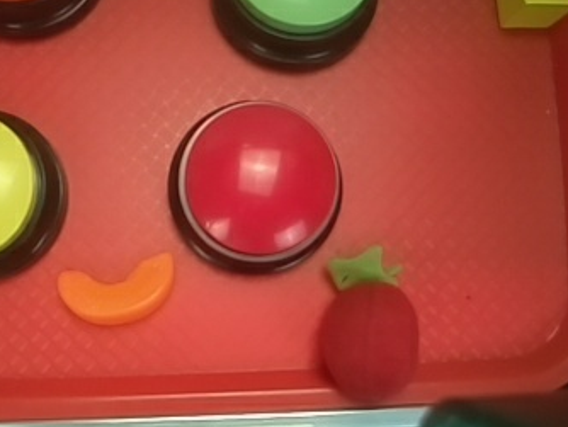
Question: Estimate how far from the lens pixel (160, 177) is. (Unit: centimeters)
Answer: 28.7 cm

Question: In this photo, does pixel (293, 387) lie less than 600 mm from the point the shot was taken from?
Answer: yep

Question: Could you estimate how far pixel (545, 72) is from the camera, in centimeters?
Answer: 32.6 cm

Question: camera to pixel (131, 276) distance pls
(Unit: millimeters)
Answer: 270 mm

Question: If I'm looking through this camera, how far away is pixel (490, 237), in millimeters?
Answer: 306 mm

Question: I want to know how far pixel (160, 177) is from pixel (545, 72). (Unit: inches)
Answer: 8.4 in

